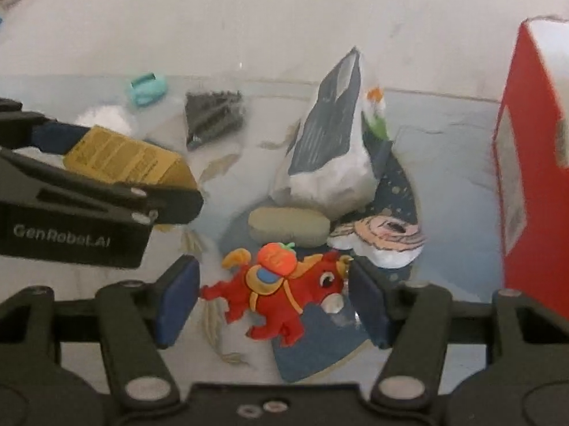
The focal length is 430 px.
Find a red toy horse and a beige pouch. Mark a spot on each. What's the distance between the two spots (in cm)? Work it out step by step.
Red toy horse: pixel (279, 287), depth ≈ 14.2 cm
Beige pouch: pixel (285, 226), depth ≈ 26.3 cm
Gap in the image plane ≈ 0.6 cm
Depth gap = 26.3 - 14.2 = 12.1 cm
Straight-line distance = √(gap in the image plane² + depth gap²) = √(0.6² + 12.1²) = 12.1 cm
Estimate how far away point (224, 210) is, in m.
0.30
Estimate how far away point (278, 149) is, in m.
0.33
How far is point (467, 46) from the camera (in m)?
0.39
